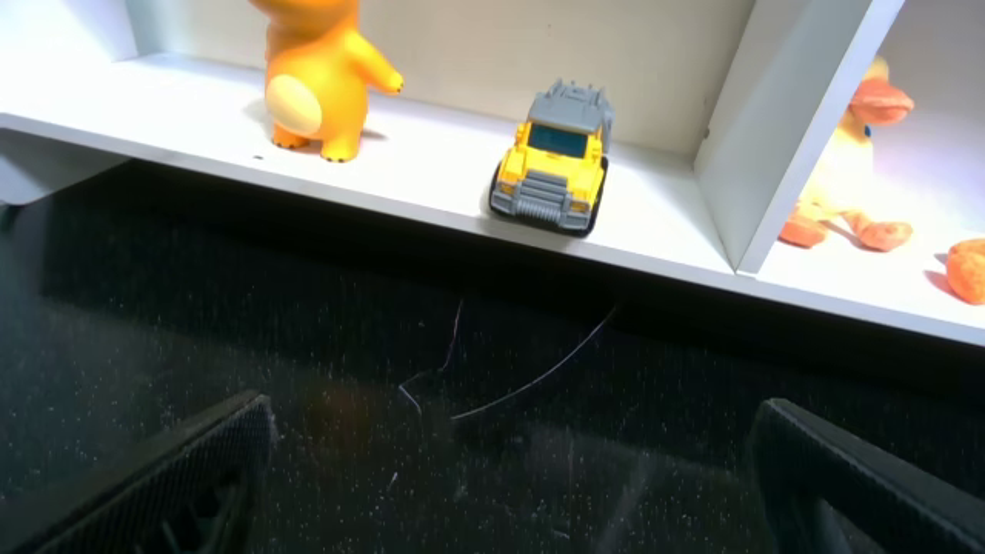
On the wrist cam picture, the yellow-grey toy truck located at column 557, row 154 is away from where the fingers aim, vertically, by 1.3 centimeters up.
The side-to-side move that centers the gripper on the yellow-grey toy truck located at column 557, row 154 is 2.8 centimeters to the right.
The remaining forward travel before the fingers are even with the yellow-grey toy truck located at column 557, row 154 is 20.4 centimeters.
